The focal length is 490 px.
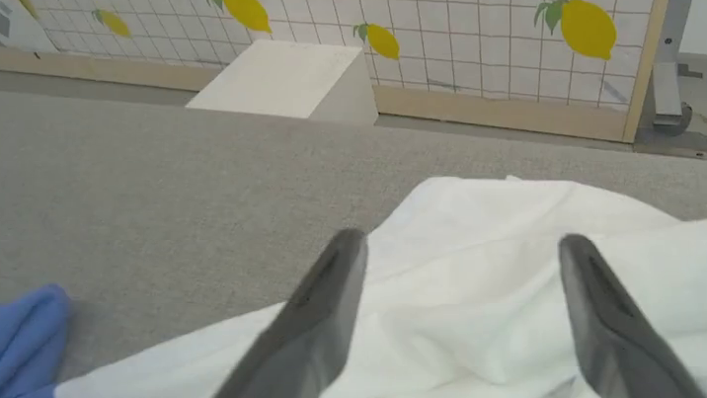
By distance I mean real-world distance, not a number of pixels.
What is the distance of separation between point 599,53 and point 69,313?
2.277 ft

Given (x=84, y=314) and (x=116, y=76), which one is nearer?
(x=84, y=314)

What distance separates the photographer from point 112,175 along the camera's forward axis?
13.36 inches

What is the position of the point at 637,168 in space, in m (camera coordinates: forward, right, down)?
(0.260, 0.164, -0.018)

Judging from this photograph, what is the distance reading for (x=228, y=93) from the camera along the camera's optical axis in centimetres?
83.4

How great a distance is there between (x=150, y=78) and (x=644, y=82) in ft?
3.290

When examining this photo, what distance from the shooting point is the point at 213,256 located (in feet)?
0.864

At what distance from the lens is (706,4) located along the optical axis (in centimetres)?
70.7

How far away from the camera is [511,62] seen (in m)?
0.741

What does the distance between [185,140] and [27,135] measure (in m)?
0.139

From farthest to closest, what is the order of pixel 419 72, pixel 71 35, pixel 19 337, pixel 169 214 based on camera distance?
pixel 71 35, pixel 419 72, pixel 169 214, pixel 19 337

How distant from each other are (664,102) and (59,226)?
2.563 feet

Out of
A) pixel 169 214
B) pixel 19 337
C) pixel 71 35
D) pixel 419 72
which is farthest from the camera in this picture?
pixel 71 35

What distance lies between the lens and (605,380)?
0.237 ft

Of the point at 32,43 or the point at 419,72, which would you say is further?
the point at 32,43

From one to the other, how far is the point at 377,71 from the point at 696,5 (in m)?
0.552

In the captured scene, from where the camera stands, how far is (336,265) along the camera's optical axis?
0.317ft

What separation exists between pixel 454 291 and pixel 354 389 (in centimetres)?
5.2

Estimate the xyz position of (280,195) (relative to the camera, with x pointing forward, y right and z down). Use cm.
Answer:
(29.3, -4.0, -0.2)

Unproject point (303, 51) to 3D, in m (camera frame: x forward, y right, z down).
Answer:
(0.878, -0.083, -0.257)

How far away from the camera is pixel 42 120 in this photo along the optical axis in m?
0.427

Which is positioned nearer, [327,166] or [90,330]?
[90,330]

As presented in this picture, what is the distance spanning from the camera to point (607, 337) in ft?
0.239
